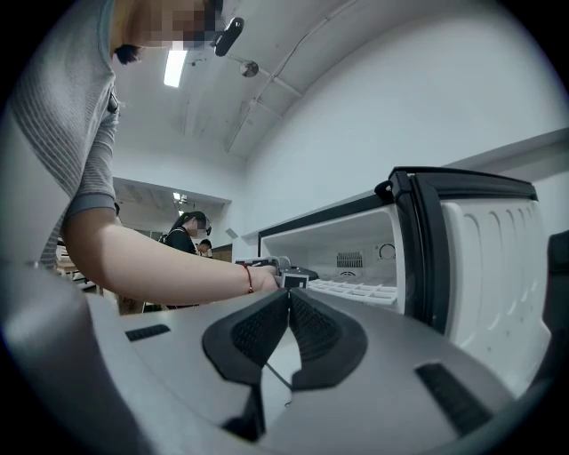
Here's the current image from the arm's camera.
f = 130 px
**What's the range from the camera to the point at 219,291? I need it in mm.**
155 mm

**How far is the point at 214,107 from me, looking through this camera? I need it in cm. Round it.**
160 cm

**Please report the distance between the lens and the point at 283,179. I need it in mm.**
1415 mm

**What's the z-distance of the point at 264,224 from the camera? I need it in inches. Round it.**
64 in

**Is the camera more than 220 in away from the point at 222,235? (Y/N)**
N

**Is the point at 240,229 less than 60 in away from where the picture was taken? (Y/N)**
N

